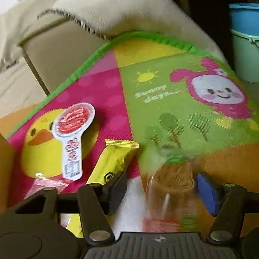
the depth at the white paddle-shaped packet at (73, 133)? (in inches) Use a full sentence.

The white paddle-shaped packet at (73, 133) sits 8.9 inches from the camera.

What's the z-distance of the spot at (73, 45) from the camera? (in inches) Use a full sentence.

Seen from the camera, the spot at (73, 45) lies at a depth of 11.4 inches.

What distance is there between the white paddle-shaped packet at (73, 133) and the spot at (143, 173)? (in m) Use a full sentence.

Measured point to point, the white paddle-shaped packet at (73, 133) and the spot at (143, 173) are 0.095 meters apart.

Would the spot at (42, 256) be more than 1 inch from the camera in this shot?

Yes

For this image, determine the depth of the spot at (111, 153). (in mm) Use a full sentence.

The spot at (111, 153) appears at a camera distance of 186 millimeters.

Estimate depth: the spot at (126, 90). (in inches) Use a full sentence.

The distance from the camera to the spot at (126, 90) is 10.9 inches.

